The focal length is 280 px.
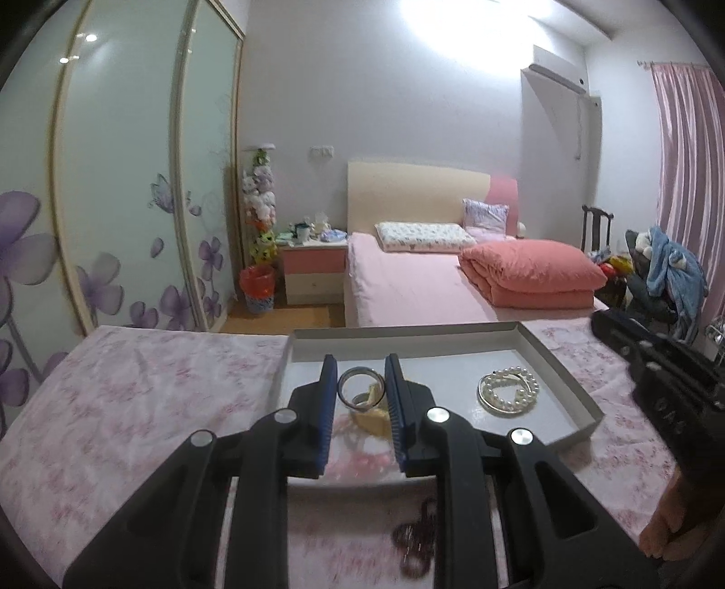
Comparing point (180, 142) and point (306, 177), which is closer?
point (180, 142)

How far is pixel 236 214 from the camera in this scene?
1.982 m

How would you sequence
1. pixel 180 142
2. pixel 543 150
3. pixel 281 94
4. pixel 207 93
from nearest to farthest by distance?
pixel 180 142
pixel 207 93
pixel 281 94
pixel 543 150

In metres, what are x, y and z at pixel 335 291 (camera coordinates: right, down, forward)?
(-0.194, -0.035, 2.028)

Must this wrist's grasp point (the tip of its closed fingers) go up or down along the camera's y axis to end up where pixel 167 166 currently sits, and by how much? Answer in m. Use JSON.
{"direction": "up", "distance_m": 0.683}

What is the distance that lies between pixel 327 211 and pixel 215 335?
6.251ft

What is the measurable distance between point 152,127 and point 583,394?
161.9cm

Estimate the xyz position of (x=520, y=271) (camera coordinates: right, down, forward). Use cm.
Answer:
(69.2, -10.8, 107.4)

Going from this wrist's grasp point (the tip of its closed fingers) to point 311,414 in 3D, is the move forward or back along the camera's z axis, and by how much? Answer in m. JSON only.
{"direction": "back", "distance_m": 0.051}

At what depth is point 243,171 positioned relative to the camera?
186.1 centimetres

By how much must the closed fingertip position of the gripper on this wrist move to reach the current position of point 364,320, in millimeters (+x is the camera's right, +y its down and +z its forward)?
(11, 61, 957)

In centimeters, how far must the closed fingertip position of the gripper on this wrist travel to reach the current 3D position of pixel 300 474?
7.0

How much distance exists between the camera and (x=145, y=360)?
1.000 feet

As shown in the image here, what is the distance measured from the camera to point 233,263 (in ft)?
6.651

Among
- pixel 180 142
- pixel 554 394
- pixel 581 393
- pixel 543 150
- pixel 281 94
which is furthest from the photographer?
pixel 543 150

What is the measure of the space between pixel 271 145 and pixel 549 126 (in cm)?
259.5

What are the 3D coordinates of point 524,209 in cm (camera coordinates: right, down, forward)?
(153.9, -82.1, 224.0)

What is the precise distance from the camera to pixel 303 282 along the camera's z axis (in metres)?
1.992

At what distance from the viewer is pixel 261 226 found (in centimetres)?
194.8

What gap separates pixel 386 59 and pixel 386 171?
102.3cm

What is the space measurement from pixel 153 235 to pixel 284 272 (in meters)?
1.039

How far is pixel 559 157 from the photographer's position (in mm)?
2037

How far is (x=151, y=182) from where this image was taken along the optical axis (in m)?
0.928

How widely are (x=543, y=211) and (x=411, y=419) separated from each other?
295.5 centimetres

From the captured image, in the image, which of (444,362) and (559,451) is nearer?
(559,451)

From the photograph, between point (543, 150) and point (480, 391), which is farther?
point (543, 150)

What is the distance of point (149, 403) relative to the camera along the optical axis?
0.239 m
